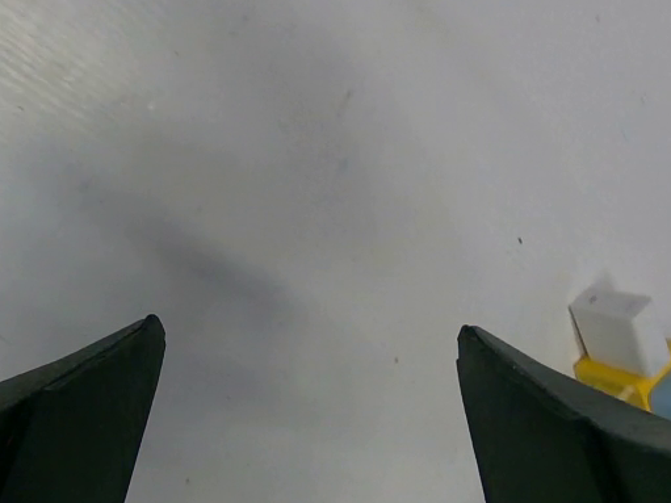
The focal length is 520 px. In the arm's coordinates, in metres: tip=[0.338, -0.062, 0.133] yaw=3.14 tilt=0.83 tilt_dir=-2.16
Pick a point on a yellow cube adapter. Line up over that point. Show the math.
Yellow cube adapter: at (633, 388)
Going straight down, the gripper lands at: (188, 261)
Offset right in the picture ≈ 0.311 m
Offset up in the picture ≈ -0.116 m
Picture right, in the arm's axes = (cos(yaw), sin(yaw)) = (cos(3.14), sin(3.14)) = (-1.000, 0.002)
Picture up, in the arm's axes = (-sin(yaw), cos(yaw)) = (-0.002, -1.000)
Move = offset right × picture right + offset up × picture up = 0.311 × (-1.000, 0.002) + (-0.116) × (-0.002, -1.000) = (-0.311, 0.117) m
Goal = tip + move = (0.338, -0.062) + (-0.311, 0.117) = (0.027, 0.055) m
Distance to move = √((-0.311)² + 0.117²) = 0.332 m
Already lined up (within 0.02 m)? 0.332 ≥ 0.02, so no
